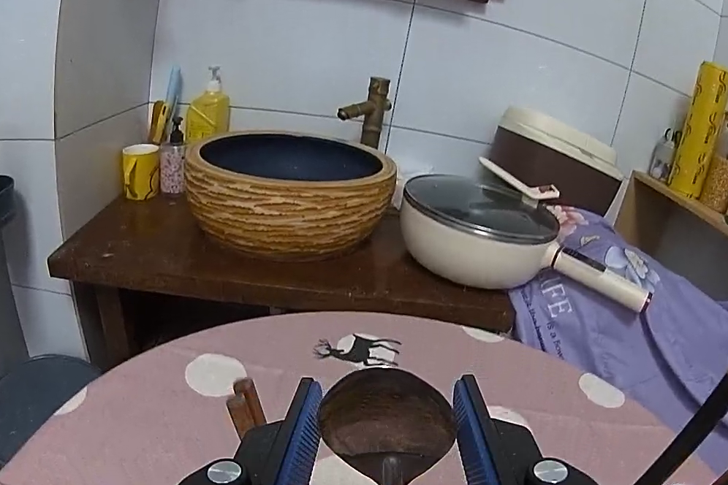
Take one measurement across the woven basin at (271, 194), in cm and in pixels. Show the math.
Real size ≈ 33.6 cm
Edges: (185, 186), (387, 206)
Size in pixels = √((387 - 185)² + (206 - 186)²) = 203 px
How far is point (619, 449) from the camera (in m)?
0.457
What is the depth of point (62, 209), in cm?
63.5
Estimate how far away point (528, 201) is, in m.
0.776
